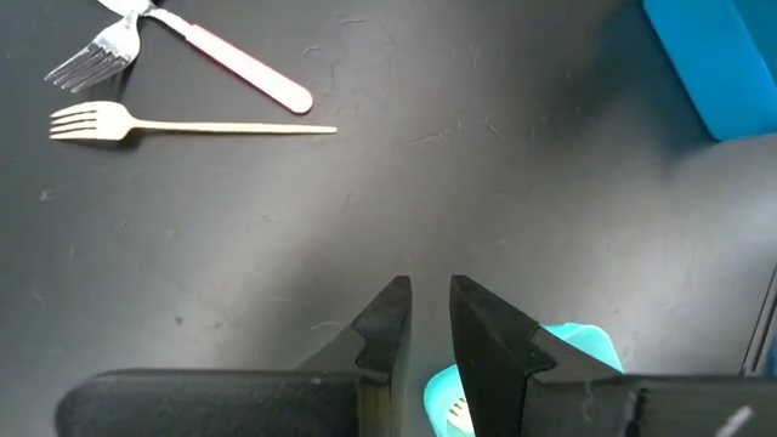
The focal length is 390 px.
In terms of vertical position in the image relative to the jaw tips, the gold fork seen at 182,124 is further up.
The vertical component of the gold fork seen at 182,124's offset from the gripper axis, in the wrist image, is 1 inch up.
